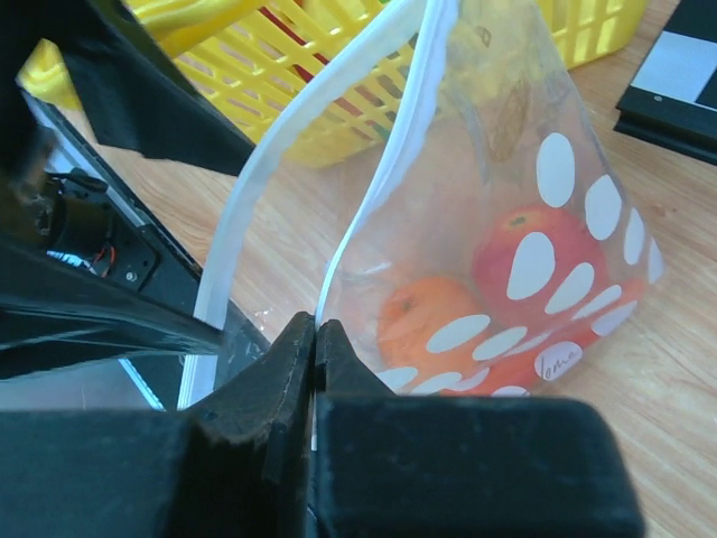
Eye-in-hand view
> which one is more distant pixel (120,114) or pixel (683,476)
pixel (683,476)
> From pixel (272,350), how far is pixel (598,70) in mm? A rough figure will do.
337 mm
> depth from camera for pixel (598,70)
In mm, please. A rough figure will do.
342 mm
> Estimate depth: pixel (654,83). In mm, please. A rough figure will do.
293 mm
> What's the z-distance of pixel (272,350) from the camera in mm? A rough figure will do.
111 mm
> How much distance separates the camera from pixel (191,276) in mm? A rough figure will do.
477 mm
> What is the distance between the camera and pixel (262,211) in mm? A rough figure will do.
450 mm
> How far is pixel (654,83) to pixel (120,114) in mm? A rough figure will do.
297 mm
